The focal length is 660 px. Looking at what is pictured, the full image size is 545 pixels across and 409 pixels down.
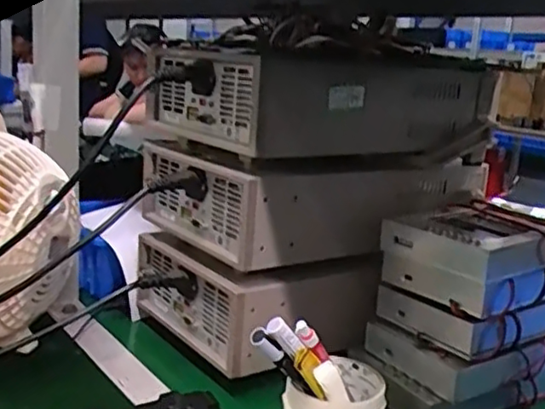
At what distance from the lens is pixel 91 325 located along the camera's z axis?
69.3cm

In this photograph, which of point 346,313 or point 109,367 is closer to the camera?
point 109,367

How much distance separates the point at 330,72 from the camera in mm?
597

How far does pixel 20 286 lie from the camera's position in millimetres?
573

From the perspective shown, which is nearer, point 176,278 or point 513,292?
point 513,292

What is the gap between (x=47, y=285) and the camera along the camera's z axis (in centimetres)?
63.2

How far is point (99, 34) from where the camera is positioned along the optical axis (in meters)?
2.780

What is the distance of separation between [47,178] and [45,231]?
0.055 meters

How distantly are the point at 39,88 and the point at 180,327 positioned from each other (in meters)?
0.310

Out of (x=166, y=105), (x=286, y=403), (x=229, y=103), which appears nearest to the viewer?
(x=286, y=403)

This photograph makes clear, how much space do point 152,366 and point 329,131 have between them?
343 millimetres

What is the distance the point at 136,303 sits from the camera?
2.439 ft

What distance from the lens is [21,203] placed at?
22.88 inches

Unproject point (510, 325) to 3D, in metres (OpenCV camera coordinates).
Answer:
(0.216, 0.110, 0.593)

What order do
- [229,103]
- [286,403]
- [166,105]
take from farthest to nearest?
[166,105], [229,103], [286,403]

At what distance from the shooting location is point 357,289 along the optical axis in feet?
2.376

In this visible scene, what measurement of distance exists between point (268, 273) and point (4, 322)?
246 millimetres

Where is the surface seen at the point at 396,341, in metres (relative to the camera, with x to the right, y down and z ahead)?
(0.119, 0.131, 0.630)

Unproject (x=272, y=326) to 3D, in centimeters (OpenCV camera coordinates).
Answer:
(0.0, 9.3, 50.1)

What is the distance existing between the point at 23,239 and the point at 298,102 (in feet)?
0.869

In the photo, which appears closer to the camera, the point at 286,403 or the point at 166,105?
the point at 286,403

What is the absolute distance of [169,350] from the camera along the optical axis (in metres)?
0.740

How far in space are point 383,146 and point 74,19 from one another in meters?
0.371
